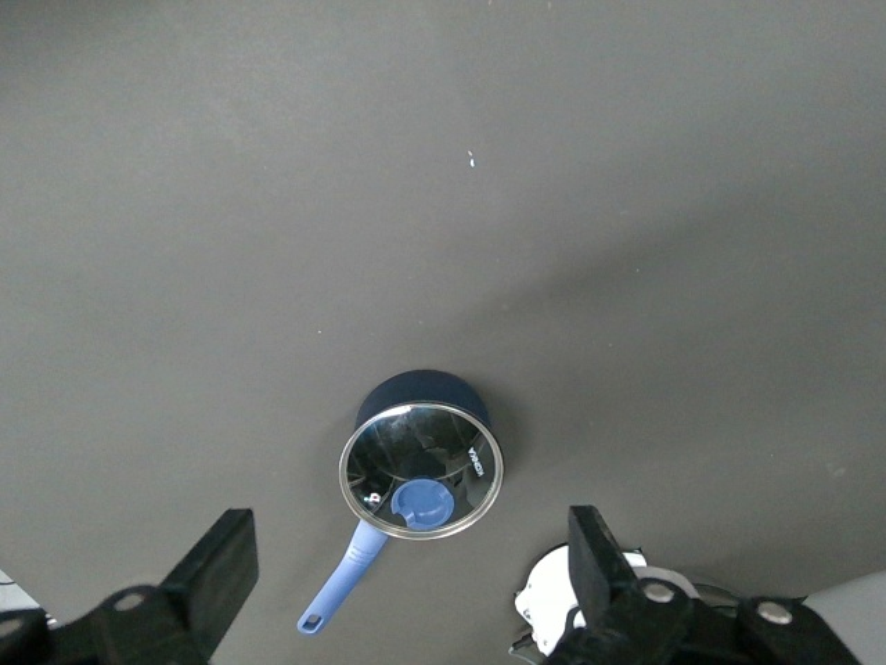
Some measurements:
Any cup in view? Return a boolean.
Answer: False
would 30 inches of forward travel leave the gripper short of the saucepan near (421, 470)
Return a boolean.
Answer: False
